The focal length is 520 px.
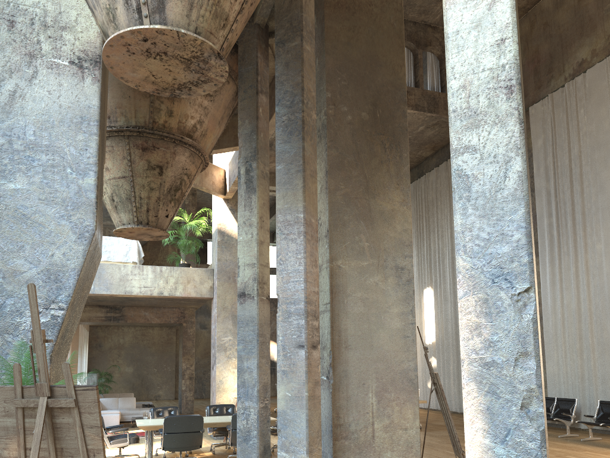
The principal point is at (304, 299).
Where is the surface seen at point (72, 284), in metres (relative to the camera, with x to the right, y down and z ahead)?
(-2.12, -0.14, 4.78)

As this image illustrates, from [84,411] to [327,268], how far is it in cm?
343

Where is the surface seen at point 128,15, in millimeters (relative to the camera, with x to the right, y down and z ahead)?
(-1081, -1747, 3216)

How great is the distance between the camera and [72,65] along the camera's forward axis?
502 centimetres

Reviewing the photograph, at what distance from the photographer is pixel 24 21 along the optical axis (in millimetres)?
4930

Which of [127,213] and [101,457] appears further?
[127,213]

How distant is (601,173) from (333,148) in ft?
29.8

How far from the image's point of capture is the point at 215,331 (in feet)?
40.2

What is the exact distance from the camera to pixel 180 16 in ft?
10.6

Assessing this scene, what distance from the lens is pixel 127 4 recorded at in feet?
10.5

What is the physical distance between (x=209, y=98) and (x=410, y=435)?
5451 mm

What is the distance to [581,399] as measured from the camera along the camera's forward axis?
12540mm

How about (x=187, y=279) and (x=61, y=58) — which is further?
(x=187, y=279)

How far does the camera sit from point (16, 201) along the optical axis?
15.5 feet

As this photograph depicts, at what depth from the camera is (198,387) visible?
1116 inches

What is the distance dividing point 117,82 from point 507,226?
20.9ft

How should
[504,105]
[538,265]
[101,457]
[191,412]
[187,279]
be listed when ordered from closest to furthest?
[504,105] → [101,457] → [187,279] → [538,265] → [191,412]

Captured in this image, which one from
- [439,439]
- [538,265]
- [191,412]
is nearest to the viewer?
[439,439]

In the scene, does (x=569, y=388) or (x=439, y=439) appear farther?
(x=569, y=388)

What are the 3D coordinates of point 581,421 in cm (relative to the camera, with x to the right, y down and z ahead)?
(576, 254, 1092)

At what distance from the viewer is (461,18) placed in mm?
2511

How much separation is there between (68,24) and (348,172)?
3.21 metres

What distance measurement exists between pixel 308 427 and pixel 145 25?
11.2 ft
